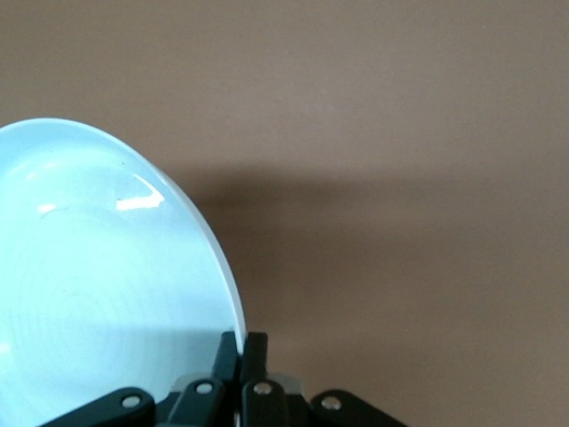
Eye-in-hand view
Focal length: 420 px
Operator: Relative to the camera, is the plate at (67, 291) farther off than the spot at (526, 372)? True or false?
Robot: False.
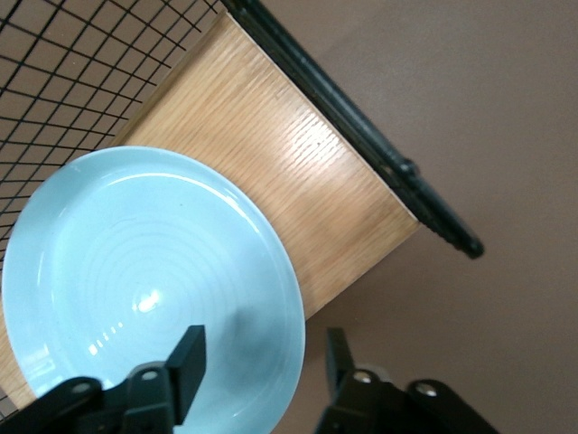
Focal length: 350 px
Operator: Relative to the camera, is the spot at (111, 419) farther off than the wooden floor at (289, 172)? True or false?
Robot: False.
